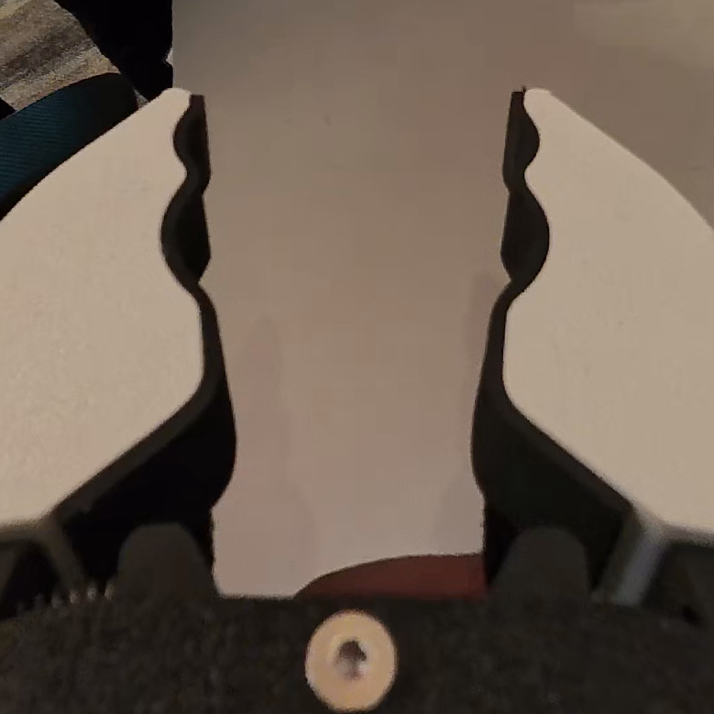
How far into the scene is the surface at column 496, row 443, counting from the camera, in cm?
7.8cm
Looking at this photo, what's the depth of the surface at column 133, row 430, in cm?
7.3cm
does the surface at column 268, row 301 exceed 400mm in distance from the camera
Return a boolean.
false
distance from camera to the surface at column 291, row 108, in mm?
285mm
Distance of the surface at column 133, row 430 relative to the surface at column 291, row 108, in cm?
23.8cm
